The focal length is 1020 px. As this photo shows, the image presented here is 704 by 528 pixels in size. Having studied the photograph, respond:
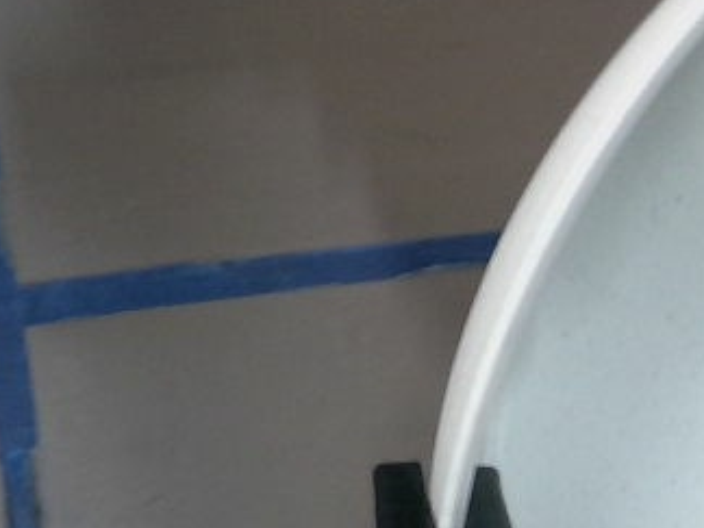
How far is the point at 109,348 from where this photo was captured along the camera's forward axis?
0.772ft

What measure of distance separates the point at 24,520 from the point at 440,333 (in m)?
0.112

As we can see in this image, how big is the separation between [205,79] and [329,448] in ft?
0.334

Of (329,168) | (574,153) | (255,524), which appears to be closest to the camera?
(574,153)

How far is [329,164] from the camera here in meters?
0.233

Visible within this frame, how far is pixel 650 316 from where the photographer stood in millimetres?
164

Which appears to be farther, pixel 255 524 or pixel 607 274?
pixel 255 524

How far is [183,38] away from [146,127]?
21mm

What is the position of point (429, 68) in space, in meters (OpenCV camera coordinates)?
(0.017, -0.044, 0.231)

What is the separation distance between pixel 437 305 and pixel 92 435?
0.295ft

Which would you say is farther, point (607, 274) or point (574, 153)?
point (607, 274)

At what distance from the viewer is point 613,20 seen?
239 mm

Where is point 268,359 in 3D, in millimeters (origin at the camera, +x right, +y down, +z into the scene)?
(-20, 23, 248)

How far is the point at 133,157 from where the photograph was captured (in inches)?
8.65

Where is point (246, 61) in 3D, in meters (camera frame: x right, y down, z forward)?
(-0.023, -0.043, 0.219)

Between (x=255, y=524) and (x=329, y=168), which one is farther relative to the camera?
(x=255, y=524)

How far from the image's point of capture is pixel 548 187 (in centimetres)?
13.2

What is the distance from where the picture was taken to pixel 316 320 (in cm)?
24.8

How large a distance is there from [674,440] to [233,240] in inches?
4.21

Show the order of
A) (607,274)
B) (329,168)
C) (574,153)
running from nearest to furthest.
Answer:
(574,153), (607,274), (329,168)

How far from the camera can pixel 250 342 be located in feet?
0.804

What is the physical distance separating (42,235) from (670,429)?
0.135 metres

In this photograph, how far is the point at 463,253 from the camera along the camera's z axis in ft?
0.827
